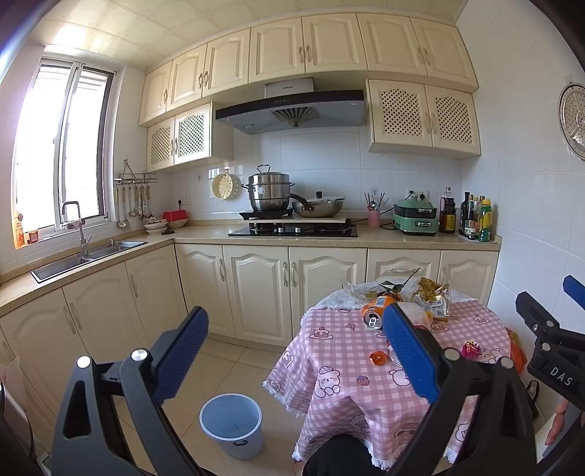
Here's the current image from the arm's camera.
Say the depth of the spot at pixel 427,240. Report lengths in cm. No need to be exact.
102
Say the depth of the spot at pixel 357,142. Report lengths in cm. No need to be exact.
150
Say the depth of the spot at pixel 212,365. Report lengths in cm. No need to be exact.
127
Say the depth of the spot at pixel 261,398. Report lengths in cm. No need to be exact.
101
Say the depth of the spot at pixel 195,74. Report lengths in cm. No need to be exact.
124
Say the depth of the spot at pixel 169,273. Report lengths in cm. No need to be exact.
136
